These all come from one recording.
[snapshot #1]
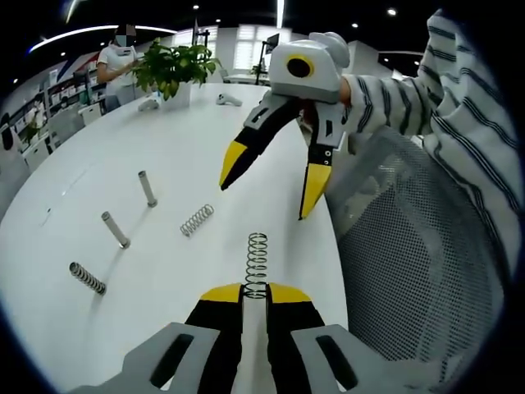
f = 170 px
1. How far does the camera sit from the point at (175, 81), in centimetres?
Approximately 51.5 centimetres.
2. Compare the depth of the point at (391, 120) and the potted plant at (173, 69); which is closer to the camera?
The point at (391, 120).
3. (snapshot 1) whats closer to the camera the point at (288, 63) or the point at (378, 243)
The point at (288, 63).
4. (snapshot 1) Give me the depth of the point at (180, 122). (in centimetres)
Approximately 50.2 centimetres.
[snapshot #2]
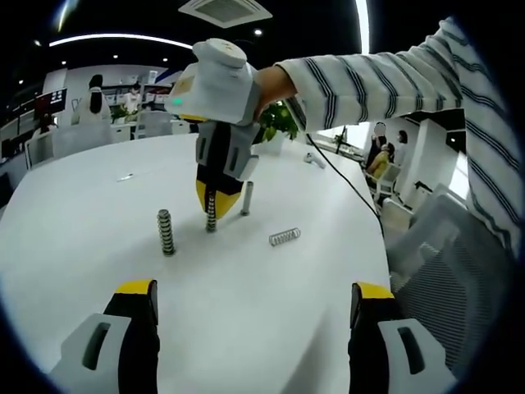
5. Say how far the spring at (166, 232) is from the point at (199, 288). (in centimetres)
Approximately 7.0 centimetres.
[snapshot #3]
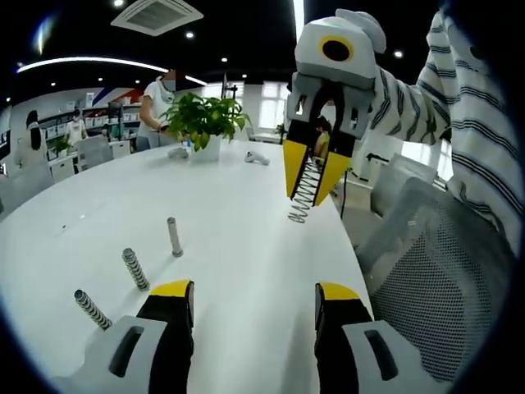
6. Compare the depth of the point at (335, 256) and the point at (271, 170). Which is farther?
The point at (271, 170).
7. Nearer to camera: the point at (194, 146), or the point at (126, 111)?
The point at (194, 146).
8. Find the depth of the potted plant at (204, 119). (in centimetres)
Approximately 64.2 centimetres.
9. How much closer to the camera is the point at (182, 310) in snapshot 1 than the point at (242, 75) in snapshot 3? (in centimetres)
427.7 centimetres.
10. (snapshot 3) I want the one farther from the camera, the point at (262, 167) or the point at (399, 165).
The point at (399, 165).
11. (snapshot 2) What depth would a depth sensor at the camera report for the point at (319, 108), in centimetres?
Approximately 16.8 centimetres.
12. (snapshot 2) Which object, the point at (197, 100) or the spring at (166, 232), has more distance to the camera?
The spring at (166, 232).
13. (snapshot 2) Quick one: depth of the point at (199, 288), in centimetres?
Approximately 15.7 centimetres.
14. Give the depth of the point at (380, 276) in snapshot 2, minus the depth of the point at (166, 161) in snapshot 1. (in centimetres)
-11.5 centimetres.
